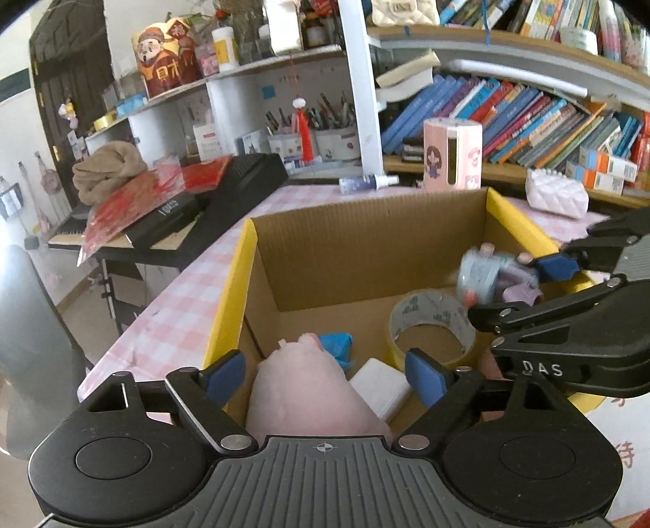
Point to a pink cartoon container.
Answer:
(450,154)

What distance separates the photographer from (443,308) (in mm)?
263

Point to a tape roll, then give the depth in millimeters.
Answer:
[430, 325], 278 millimeters

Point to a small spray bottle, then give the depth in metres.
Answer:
[368,182], 0.554 metres

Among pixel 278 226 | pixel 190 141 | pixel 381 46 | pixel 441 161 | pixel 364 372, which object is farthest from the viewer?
pixel 190 141

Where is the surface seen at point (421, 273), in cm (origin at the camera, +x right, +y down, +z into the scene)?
(9.9, -0.7, 30.8)

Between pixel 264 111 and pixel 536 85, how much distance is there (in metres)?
0.766

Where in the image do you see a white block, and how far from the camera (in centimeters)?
[380, 386], 21.2 centimeters

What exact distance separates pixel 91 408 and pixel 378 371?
7.70 inches

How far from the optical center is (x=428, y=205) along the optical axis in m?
0.264

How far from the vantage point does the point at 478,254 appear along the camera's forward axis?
0.590ft

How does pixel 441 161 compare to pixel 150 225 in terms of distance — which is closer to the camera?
pixel 441 161

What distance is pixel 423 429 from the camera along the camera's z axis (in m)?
0.064

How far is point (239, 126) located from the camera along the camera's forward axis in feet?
2.481

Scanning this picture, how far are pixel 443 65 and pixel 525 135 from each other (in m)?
0.227

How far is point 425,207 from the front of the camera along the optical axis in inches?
10.44

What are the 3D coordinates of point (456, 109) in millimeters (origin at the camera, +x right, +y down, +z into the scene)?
(262, -346, 505)

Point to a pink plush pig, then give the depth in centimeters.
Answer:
[312, 389], 15.4 centimeters

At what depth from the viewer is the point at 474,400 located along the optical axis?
0.257 ft

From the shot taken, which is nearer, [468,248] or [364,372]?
[364,372]

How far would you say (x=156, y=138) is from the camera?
875 mm

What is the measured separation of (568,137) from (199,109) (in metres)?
1.131

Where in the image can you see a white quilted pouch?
(557, 195)
